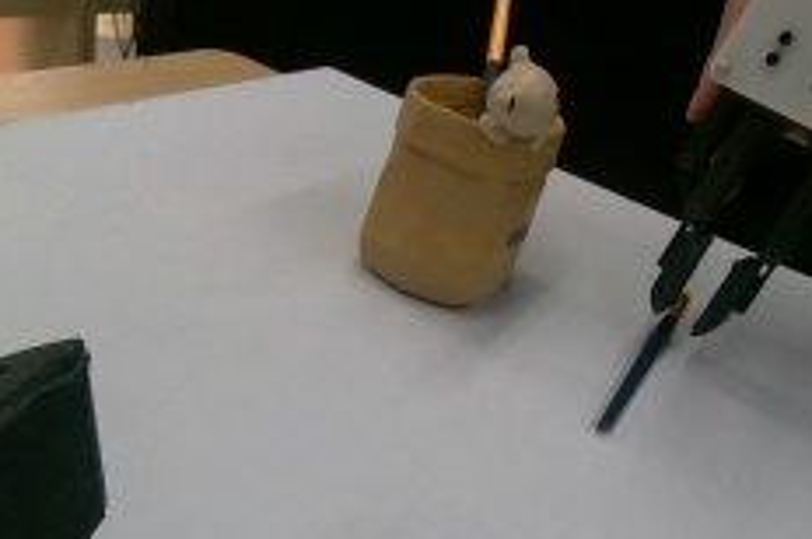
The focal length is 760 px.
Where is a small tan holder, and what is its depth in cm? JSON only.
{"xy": [460, 187], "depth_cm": 30.0}
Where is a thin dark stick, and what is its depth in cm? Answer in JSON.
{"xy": [666, 327], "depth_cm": 35.4}
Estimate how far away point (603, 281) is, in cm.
39.0
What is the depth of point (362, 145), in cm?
45.9
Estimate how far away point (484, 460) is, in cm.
25.4
